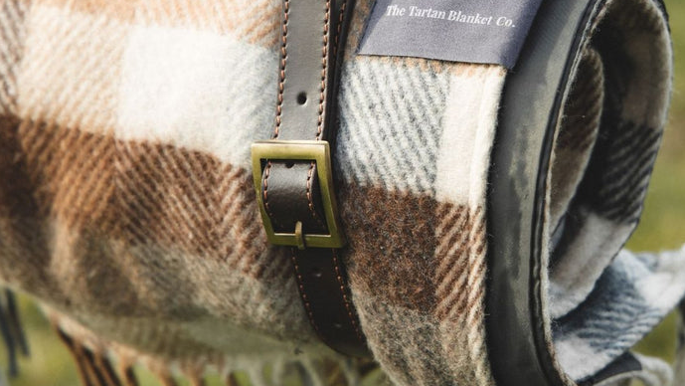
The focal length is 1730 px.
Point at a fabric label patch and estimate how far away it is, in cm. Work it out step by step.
Pixel: (448, 19)
Opposite edges: (370, 16), (532, 21)
Span in the image = sqrt((532 - 370)**2 + (21 - 16)**2) = 162 px
Actual span ~ 5.9 cm
Depth = focal length * actual span / span in the image = 1730 * 5.9 / 162 = 63.0 cm
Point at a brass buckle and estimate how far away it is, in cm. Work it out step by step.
Pixel: (323, 182)
Opposite edges: (281, 141), (318, 247)
Span in the image = sqrt((318 - 281)**2 + (247 - 141)**2) = 112 px
Actual span ~ 4.1 cm
Depth = focal length * actual span / span in the image = 1730 * 4.1 / 112 = 63.3 cm
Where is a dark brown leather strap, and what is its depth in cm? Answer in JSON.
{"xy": [315, 99], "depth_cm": 64.0}
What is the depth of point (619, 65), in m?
0.690
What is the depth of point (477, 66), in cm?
62.0
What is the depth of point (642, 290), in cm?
71.1
